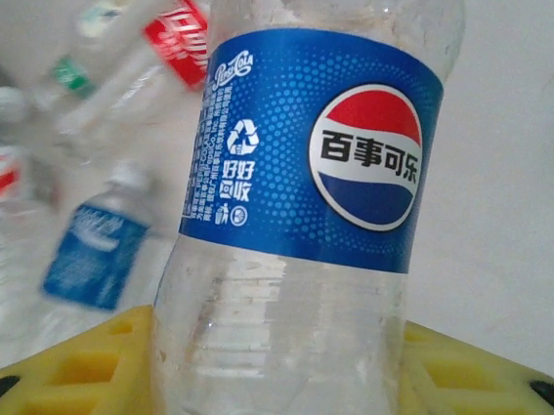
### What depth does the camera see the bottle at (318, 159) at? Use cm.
6.8 cm.

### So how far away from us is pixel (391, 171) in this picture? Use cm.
7.2 cm.

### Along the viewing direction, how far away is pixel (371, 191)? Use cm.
7.0 cm.

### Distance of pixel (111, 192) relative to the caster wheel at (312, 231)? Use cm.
This image doesn't seem to have a caster wheel in it.

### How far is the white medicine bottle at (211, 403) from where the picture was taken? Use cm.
The camera can't see the white medicine bottle from here.

